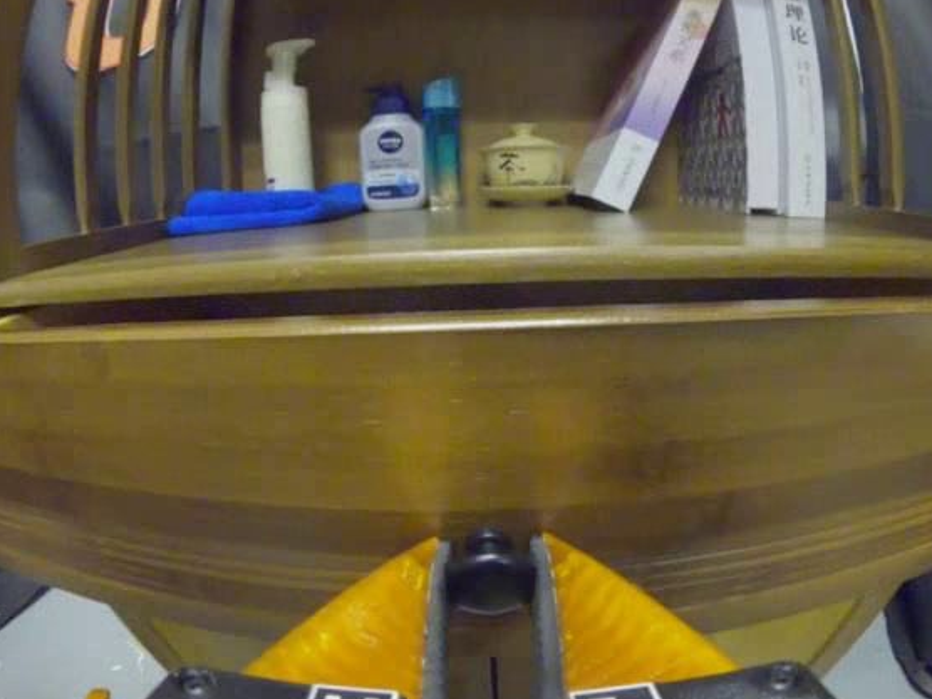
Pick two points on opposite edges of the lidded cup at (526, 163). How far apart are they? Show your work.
Real span ≈ 7.5 cm
Opposite edges: (482, 166), (566, 162)
Span in the image = √((566 - 482)² + (166 - 162)²) = 84 px
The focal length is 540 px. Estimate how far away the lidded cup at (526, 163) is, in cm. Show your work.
Distance from the camera = focal length × real span / span in the image = 540 × 7.5 / 84 = 48.2 cm
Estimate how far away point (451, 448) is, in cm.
14.7
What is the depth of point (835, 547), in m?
0.165
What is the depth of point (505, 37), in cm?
48.5
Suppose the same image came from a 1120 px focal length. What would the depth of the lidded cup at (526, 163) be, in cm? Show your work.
Distance from the camera = focal length × real span / span in the image = 1120 × 7.5 / 84 = 100.0 cm
